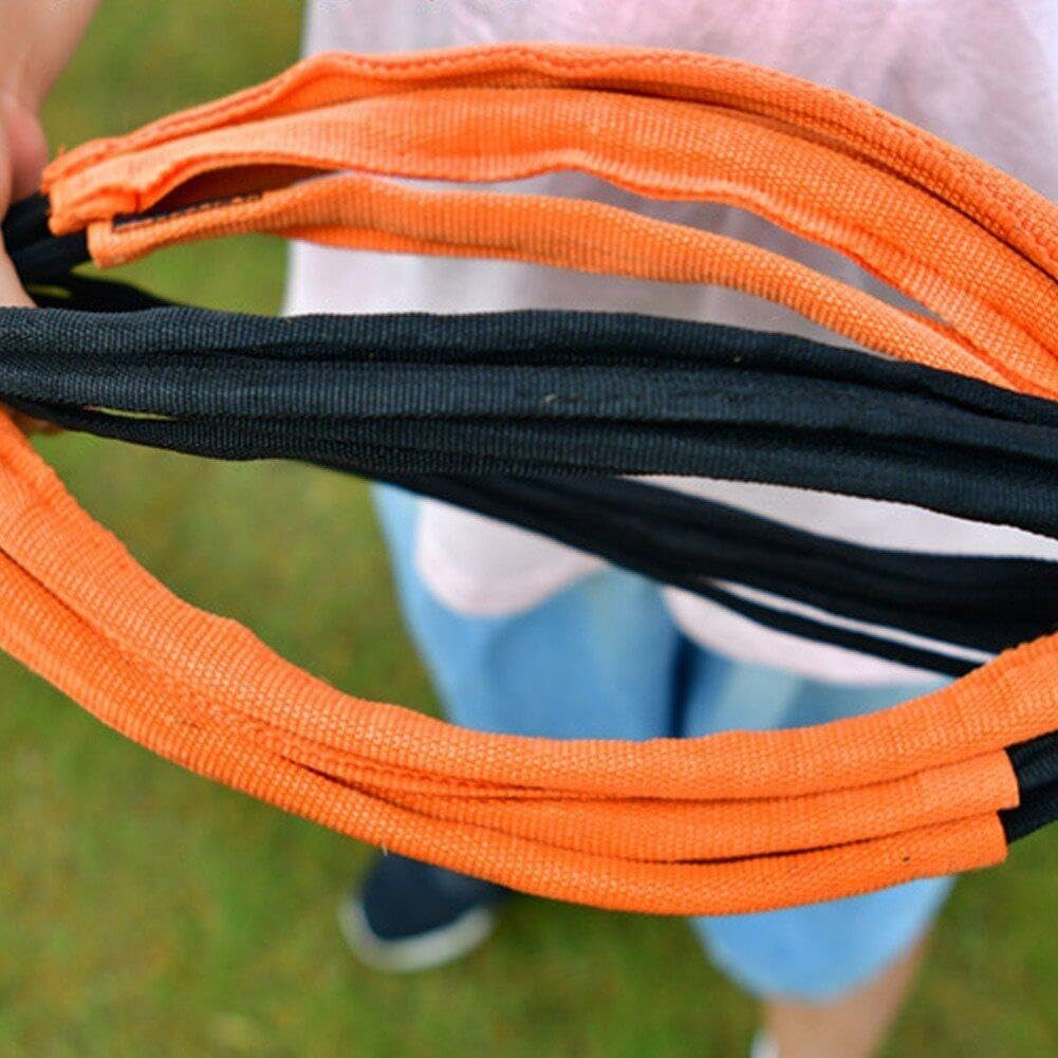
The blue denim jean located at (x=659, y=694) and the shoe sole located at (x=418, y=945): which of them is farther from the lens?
Looks like the shoe sole.
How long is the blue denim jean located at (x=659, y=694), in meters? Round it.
My estimate is 0.50 meters.
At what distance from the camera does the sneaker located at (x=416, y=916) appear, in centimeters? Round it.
Maybe 163 centimeters.
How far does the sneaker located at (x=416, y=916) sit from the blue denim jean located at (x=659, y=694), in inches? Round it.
It's about 16 inches.
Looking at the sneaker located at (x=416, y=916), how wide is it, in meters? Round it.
About 0.10 meters, judging by the image.
